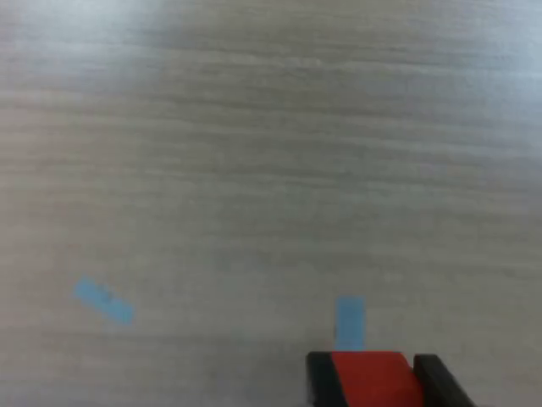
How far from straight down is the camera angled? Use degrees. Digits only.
12
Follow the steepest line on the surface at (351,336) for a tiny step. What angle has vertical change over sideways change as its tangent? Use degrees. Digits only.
1
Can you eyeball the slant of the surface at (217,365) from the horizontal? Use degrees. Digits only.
0
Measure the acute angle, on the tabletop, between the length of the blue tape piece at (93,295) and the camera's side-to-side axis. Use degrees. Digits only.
34
